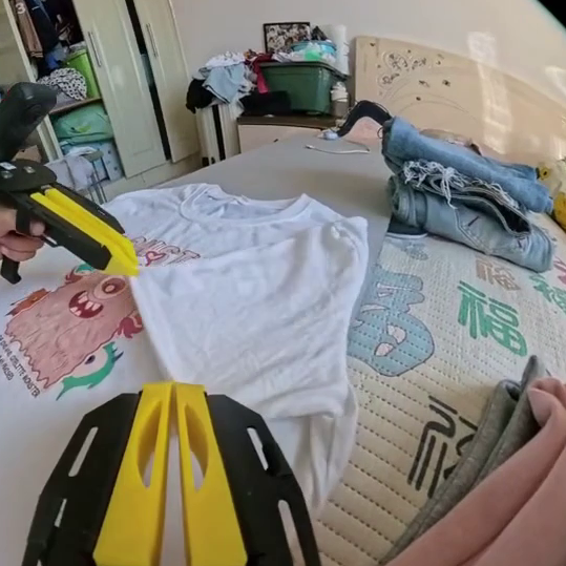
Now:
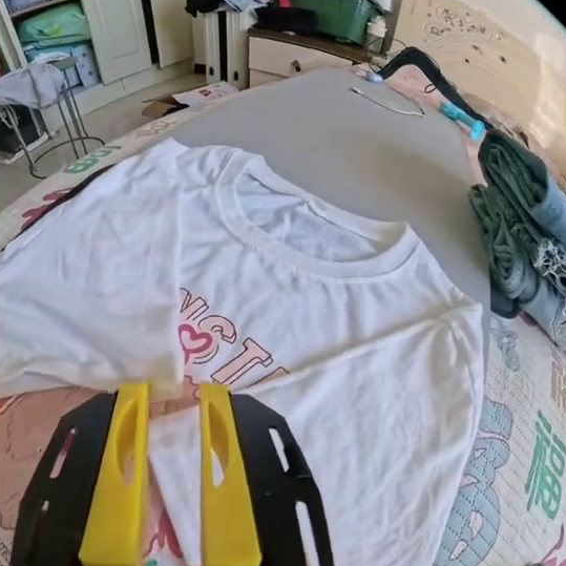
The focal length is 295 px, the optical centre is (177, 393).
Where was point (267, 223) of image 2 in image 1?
[210, 211]
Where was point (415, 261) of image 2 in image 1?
[309, 211]
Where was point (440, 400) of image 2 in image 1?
[321, 256]
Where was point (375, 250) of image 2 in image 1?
[278, 210]
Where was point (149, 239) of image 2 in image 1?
[138, 227]
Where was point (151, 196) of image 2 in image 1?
[143, 211]
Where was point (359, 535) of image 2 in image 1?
[259, 318]
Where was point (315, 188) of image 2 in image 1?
[248, 196]
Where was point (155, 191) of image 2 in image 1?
[145, 209]
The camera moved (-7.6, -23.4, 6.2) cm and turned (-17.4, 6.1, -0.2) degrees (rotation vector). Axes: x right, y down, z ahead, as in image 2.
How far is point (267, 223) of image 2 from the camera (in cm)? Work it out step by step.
Match in image 1: (210, 211)
Lens distortion: too large to triangulate
Estimated depth ≈ 25.3 cm
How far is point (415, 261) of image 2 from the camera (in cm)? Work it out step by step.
Match in image 1: (309, 211)
Lens distortion: too large to triangulate
Estimated depth ≈ 22.0 cm
